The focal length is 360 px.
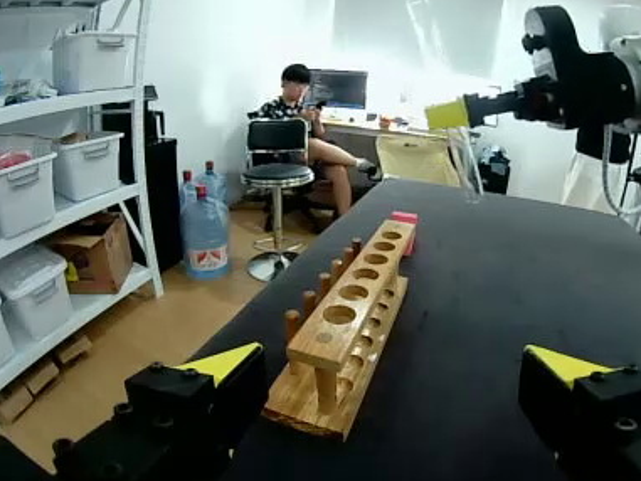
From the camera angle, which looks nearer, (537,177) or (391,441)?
(391,441)

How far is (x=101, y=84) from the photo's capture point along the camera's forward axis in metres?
1.114

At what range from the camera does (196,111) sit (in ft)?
7.224

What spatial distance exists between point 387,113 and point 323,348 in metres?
2.827

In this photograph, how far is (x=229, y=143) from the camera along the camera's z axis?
263.2cm

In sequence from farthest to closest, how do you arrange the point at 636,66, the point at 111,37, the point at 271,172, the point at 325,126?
the point at 325,126
the point at 271,172
the point at 111,37
the point at 636,66

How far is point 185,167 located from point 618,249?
238.5 cm

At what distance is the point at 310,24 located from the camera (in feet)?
9.142

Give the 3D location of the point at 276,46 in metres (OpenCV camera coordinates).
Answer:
(-0.436, -1.618, 2.674)

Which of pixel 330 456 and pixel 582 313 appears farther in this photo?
pixel 582 313

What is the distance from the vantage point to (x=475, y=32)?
222.8 cm

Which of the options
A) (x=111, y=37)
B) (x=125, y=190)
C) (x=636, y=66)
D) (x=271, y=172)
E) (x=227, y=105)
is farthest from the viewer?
(x=227, y=105)

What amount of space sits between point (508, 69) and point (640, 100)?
263.5 centimetres

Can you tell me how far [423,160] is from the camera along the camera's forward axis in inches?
82.30

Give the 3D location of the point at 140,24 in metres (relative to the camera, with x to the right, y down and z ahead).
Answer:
(-0.801, -0.854, 1.136)

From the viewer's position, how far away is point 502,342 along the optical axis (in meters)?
0.325

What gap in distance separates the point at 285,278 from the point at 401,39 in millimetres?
2725

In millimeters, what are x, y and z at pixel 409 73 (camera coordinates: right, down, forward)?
(677, -1352, 2565)

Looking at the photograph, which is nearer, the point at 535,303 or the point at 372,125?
the point at 535,303

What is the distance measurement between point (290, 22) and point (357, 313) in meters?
3.140

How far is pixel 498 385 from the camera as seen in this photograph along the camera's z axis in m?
0.268

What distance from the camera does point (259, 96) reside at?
273.0 centimetres

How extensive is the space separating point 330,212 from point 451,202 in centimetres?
181.0
